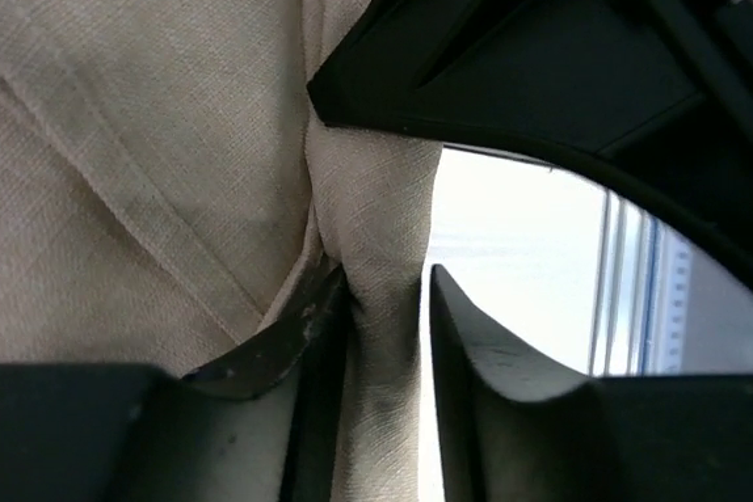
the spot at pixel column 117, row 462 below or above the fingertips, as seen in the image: Below.
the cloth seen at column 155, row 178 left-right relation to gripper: Left.
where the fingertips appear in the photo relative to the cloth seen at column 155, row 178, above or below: Below.
